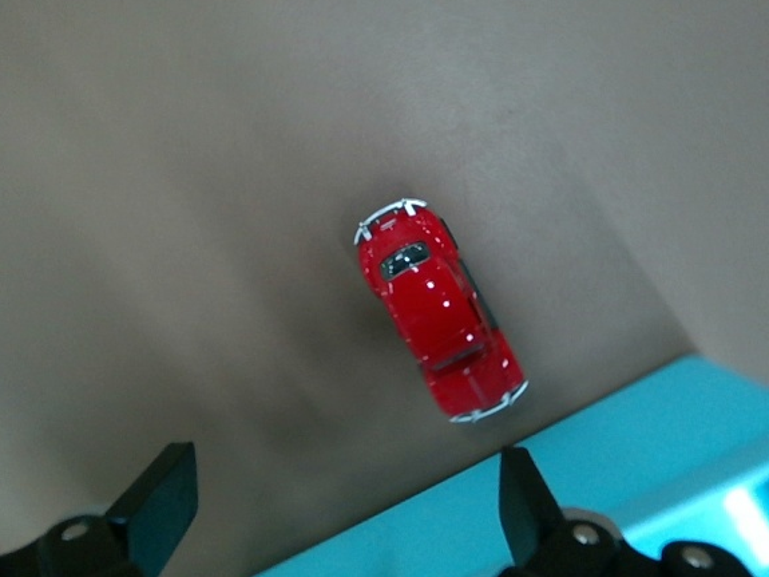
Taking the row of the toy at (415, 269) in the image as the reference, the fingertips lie below it.
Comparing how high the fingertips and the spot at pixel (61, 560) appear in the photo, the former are higher.
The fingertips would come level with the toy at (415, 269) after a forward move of 7.6 cm.
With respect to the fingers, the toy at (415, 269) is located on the right.
